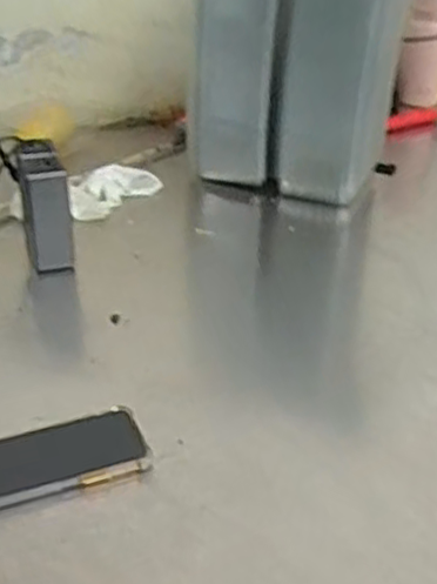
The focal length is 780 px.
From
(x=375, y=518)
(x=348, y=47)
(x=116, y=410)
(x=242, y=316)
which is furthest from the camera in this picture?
(x=242, y=316)

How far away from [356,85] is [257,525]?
2.151ft

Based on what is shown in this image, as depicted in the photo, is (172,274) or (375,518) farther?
(172,274)

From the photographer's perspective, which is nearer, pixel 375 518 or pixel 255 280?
pixel 375 518

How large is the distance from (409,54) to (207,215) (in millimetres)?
523

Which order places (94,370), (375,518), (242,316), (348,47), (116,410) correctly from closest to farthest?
(375,518), (116,410), (94,370), (348,47), (242,316)

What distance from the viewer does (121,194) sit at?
1159 mm

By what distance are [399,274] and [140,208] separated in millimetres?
390

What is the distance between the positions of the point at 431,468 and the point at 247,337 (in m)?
0.47

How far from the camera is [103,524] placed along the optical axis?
62.5 cm

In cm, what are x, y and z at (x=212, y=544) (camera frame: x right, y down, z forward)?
(-0.5, 20.3, 61.4)

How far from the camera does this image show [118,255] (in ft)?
3.51

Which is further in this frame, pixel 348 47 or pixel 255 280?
pixel 255 280

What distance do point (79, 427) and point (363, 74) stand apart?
0.62m

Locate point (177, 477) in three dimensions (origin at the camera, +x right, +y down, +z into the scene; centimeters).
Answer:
(-3.6, 16.5, 68.4)

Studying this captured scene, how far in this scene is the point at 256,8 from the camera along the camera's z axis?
1084mm

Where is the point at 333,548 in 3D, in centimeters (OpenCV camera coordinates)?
(9.2, 20.5, 61.4)

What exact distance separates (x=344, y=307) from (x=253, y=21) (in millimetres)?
414

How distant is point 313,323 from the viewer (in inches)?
45.69

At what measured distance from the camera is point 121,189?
1161mm

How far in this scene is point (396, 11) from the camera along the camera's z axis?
1063mm

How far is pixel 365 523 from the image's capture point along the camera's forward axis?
643 millimetres

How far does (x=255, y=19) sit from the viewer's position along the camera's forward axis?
110.0cm
